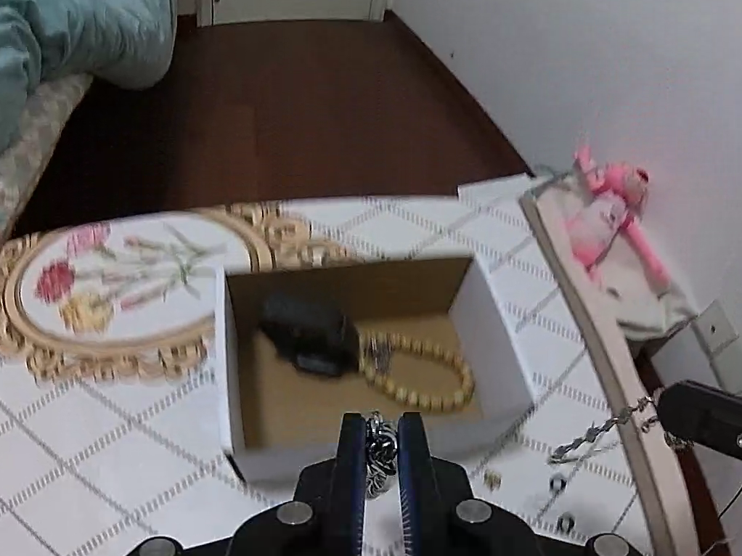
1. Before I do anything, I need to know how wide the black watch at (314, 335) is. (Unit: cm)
Something like 6.8 cm.
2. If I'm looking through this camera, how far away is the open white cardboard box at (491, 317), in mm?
Estimated at 294 mm.
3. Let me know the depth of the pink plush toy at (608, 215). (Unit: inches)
Roughly 30.1 in from the viewpoint.
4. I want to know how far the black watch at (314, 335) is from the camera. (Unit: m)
I'd estimate 0.282 m.
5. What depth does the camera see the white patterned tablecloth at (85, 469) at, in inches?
That's 9.5 in.
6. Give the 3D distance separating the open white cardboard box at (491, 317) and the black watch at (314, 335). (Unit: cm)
The distance is about 11.8 cm.
